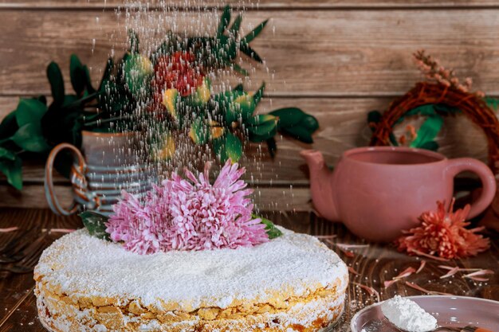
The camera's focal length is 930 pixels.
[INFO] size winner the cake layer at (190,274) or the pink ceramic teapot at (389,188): cake layer
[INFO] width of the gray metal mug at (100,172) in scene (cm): 11.2
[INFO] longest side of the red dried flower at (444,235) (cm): 9.7
